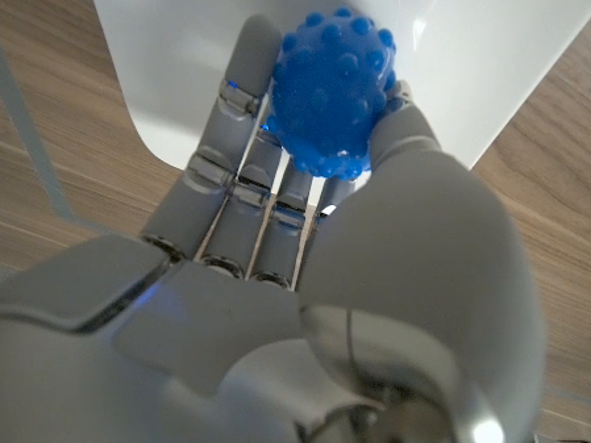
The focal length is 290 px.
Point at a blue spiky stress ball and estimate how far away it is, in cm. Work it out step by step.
Location: (333, 70)
Endpoints: (272, 74), (383, 107)
Apparent size = sqrt((383 - 272)**2 + (107 - 74)**2) = 116 px
Real size ~ 4.2 cm
Depth = focal length * real size / apparent size = 290 * 4.2 / 116 = 10.5 cm
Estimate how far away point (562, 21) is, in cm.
12.0
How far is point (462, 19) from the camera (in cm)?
12.5
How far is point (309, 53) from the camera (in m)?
0.102
